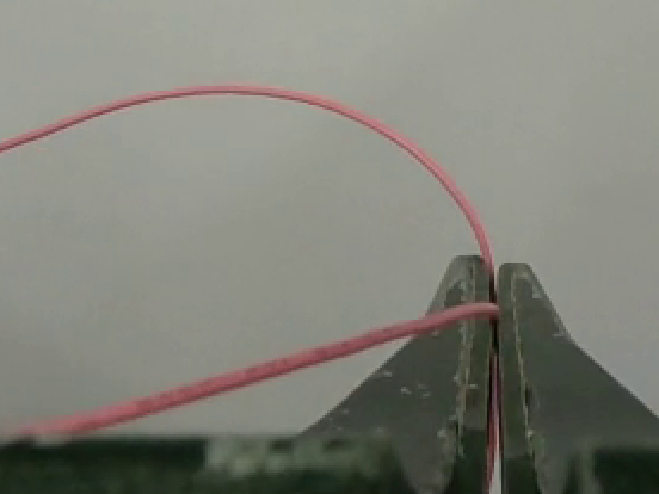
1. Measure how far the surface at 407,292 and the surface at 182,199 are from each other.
14.3 cm
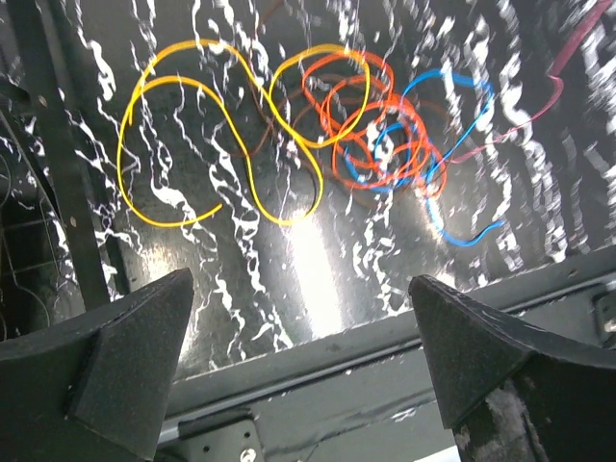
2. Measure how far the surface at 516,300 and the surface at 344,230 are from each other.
22.6 cm
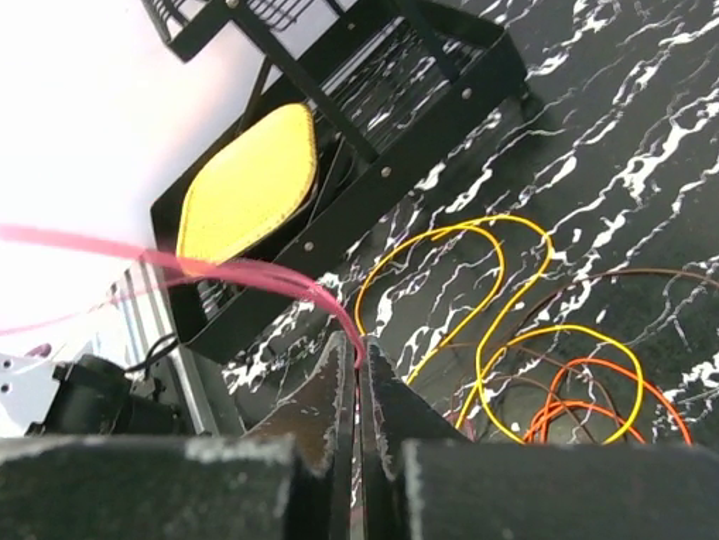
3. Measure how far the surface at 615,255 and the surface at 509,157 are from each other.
14.0 cm
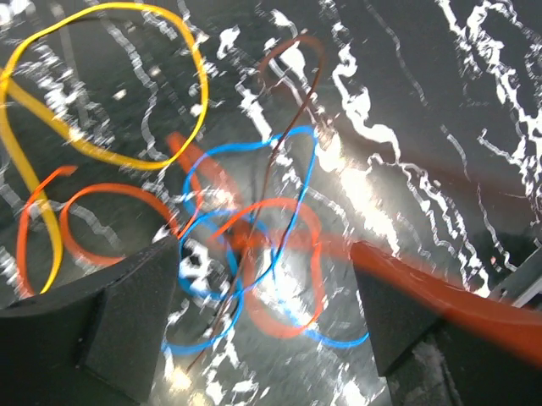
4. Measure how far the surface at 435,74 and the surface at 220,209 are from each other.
20.8 cm
